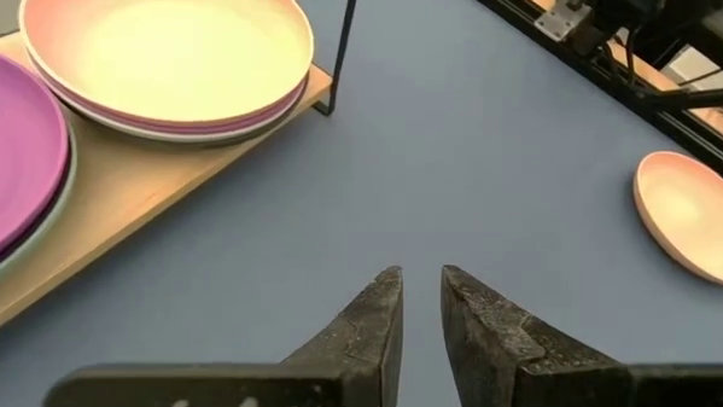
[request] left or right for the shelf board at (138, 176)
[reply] Left, judging by the image.
